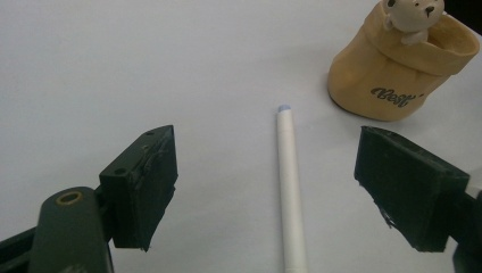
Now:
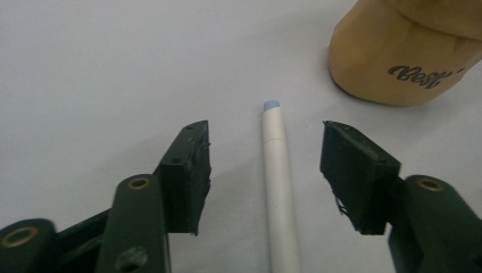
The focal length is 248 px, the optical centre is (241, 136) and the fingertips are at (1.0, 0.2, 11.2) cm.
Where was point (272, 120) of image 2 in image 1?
[285, 119]
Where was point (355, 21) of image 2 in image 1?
[348, 54]
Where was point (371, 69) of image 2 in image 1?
[358, 89]
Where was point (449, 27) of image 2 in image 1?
[411, 63]
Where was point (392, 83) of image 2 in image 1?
[374, 101]
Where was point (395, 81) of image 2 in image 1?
[375, 99]
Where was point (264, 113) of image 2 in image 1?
[278, 113]
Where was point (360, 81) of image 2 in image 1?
[351, 98]
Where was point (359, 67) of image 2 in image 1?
[350, 87]
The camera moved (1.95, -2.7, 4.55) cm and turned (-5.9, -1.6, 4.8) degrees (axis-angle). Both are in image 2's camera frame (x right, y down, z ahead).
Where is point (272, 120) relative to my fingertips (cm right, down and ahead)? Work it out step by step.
In image 1: (285, 119)
Lens distortion: small
Corrected for the turn = (285, 119) rotated by (5.9, 1.6, -4.8) degrees = (290, 89)
Disparity in y = 89 − 120 = -31 px
Pixels from centre = 89 − 136 = -47 px
Depth = (focal length × move down − pixels from centre × move ahead) ÷ disparity = (248 × (-2.7) − (-47) × 4.55) ÷ (-31) = (-669.6 − (-213.85)) ÷ (-31) = -455.75 ÷ (-31) = 14.7 cm
Right of the camera = (x − centre x) × depth ÷ focal length = (272 − 241) × 14.7 ÷ 248 = 1.8 cm
Down from the camera = (y − centre y) × depth ÷ focal length = (120 − 136) × 14.7 ÷ 248 = -0.9 cm
Offset = (right, down, depth) − fingertips = (1.8, -0.9, 14.7) − (1.0, 0.2, 11.2) = (0.8, -1.1, 3.5) cm
Between the fingers? no
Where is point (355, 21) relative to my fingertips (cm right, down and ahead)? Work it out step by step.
In image 1: (348, 54)
Lens distortion: small
Corrected for the turn = (348, 54) rotated by (5.9, 1.6, -4.8) degrees = (352, 14)
Disparity in y = 14 − 21 = -7 px, too small to triangulate
Estimated depth ≈ 15.3 cm
Right of the camera = (x − centre x) × depth ÷ focal length = (355 − 241) × 15.3 ÷ 248 = 7.0 cm
Down from the camera = (y − centre y) × depth ÷ focal length = (21 − 136) × 15.3 ÷ 248 = -7.1 cm
Offset = (right, down, depth) − fingertips = (7.0, -7.1, 15.3) − (1.0, 0.2, 11.2) = (6.0, -7.3, 4.1) cm
Between the fingers? no
